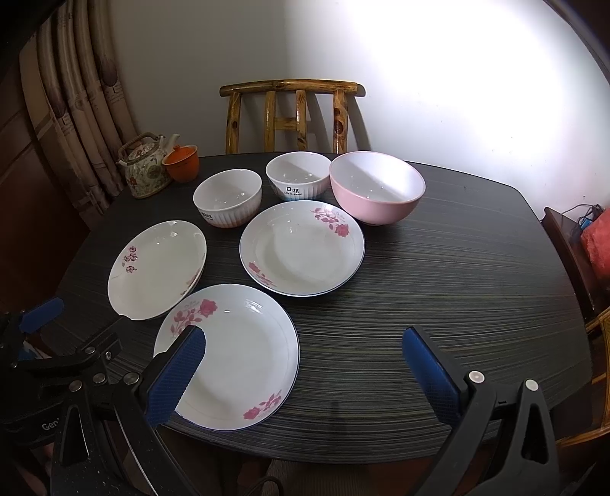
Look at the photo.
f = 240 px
Measure the straight-line distance from the spot at pixel column 279, row 277 to the spot at pixel column 392, row 429. (in centimetres)
Answer:
23.1 centimetres.
The spot at pixel column 478, row 236 is less than 24 centimetres from camera, true?
Answer:
No.
Determine the additional camera distance of the spot at pixel column 399, row 137 over the spot at pixel column 392, row 429. (in centimetres)
Answer:
42.1 centimetres.
what depth is the spot at pixel column 279, row 277 at
(in centimetres)
Answer:
30.4 centimetres.
Distance of the spot at pixel column 172, row 235 from the lens, in centimetres?
Answer:
35.1 centimetres.
Work out how far the spot at pixel column 253, row 398 is from the camera's viewpoint. (in centimetres)
Answer:
21.2 centimetres.
Please report the distance between the lens and the spot at pixel column 262, row 255. (in centimetres)
Answer:
32.4 centimetres.
what is distance between the spot at pixel column 399, row 137 and the spot at pixel column 253, row 398
(in centimetres)
Answer:
74.0 centimetres.
